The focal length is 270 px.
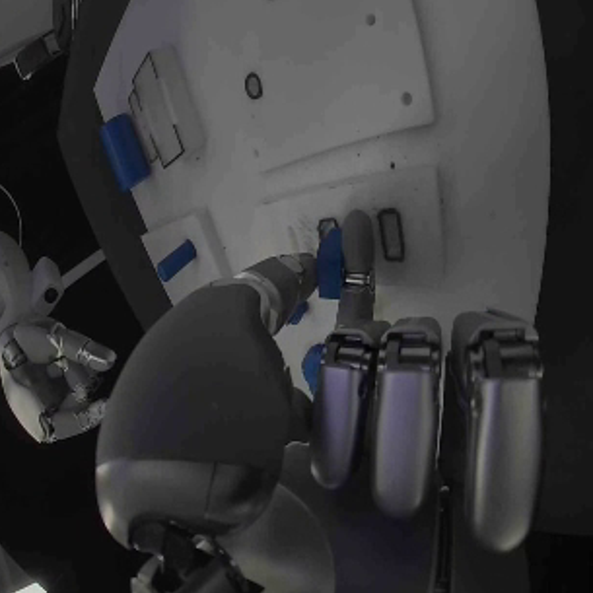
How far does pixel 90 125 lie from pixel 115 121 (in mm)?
199

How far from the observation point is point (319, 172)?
145 millimetres

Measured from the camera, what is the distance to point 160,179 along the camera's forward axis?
0.800ft

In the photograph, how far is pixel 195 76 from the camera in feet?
0.516

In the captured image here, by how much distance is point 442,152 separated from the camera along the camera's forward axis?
103mm

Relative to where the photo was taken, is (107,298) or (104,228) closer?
(104,228)

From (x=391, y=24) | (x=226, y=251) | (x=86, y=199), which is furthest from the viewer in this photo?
(x=86, y=199)

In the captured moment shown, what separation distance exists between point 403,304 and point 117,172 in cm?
27.6

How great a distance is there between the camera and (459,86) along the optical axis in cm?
8.4

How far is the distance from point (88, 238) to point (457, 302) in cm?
149.5

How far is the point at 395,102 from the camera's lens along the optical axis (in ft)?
0.320

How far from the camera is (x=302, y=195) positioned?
0.494 feet

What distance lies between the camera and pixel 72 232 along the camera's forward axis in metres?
1.005

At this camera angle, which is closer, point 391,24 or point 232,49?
point 391,24

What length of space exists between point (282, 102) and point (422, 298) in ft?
0.387

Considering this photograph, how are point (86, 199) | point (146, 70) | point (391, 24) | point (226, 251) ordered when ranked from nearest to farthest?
point (391, 24), point (146, 70), point (226, 251), point (86, 199)

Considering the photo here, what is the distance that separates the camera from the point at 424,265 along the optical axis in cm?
12.7

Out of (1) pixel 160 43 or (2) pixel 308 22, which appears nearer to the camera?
(2) pixel 308 22

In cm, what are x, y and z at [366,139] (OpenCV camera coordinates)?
(3.5, -6.3, 12.1)

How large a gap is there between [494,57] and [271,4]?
10.5 centimetres

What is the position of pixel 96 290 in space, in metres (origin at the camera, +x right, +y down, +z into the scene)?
(-0.993, -0.022, 1.101)

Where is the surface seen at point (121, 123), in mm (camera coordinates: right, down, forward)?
(-174, -137, 209)

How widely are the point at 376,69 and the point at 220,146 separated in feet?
0.401
